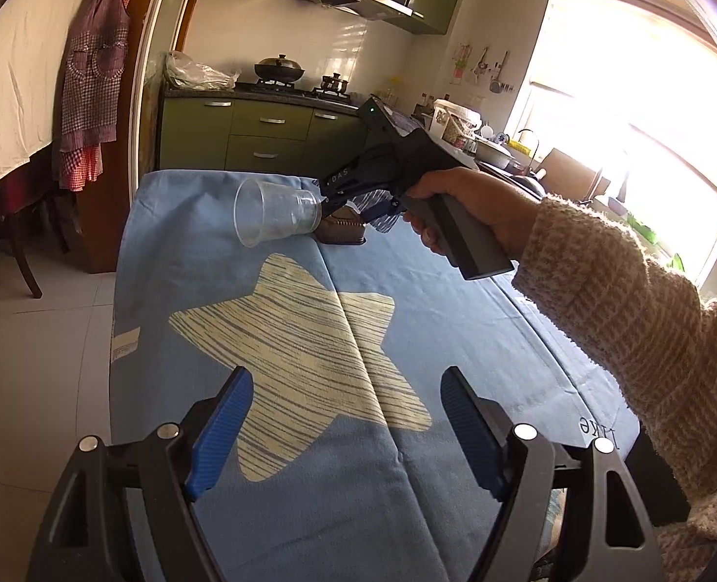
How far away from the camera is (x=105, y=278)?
40.07 inches

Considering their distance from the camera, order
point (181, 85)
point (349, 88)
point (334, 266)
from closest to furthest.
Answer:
point (334, 266)
point (181, 85)
point (349, 88)

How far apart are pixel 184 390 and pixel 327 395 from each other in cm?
10.1

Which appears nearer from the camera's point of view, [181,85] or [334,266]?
[334,266]

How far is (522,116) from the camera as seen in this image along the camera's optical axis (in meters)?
1.425

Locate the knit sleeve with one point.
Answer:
[632,317]

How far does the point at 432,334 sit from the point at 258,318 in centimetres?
16.5

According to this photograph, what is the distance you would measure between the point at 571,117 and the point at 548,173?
0.431 meters

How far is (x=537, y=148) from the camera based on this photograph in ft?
4.318

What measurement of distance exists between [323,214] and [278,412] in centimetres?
24.5

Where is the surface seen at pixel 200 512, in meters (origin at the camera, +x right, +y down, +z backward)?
(-0.084, 0.120, -0.112)

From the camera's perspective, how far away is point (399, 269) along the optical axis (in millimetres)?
368

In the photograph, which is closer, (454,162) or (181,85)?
(454,162)

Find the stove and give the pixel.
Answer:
[295,90]

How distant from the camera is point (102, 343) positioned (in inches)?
31.53

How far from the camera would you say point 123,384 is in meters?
0.156

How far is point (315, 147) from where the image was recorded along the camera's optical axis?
1.698 meters

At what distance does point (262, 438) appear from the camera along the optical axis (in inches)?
6.40

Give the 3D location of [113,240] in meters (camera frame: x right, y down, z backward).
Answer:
(-1.059, -0.225, -0.972)
